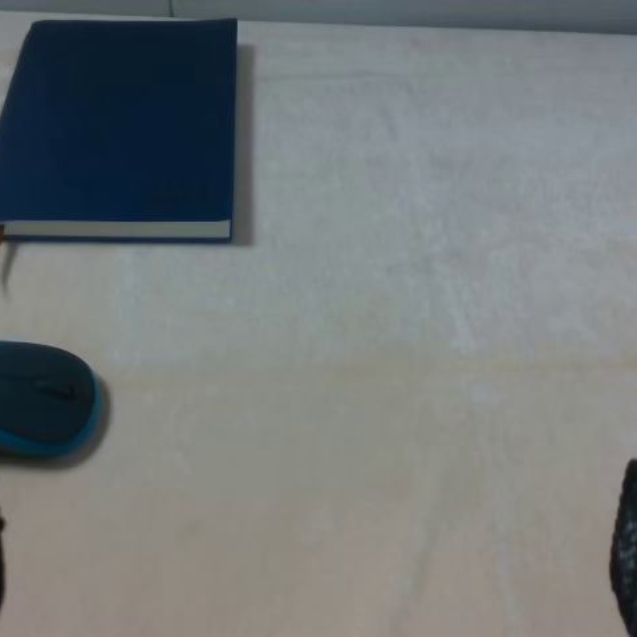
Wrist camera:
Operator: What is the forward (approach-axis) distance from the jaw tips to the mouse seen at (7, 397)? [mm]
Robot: 237 mm
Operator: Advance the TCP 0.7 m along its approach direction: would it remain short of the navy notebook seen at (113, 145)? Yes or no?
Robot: No
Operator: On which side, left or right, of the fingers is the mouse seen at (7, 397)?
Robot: Left
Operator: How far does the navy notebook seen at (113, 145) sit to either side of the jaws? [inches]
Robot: Left 4.3 in
